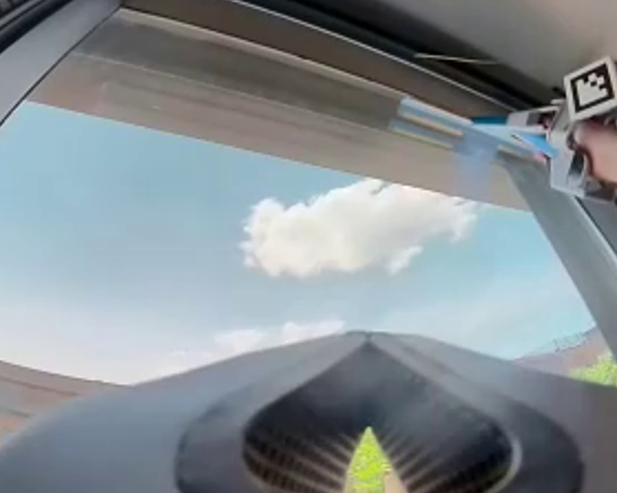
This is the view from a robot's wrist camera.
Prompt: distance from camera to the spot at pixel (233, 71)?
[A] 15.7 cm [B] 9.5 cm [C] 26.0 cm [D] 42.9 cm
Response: D

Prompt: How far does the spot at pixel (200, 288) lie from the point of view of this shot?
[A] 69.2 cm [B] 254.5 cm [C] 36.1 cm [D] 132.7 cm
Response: C

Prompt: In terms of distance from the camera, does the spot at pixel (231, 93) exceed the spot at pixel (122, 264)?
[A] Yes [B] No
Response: A

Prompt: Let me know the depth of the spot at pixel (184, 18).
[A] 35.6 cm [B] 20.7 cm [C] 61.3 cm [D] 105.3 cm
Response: A

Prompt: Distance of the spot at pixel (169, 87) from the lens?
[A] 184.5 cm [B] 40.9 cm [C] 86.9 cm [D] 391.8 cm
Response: B

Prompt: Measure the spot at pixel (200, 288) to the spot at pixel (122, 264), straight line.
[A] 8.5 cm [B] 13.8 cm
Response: A

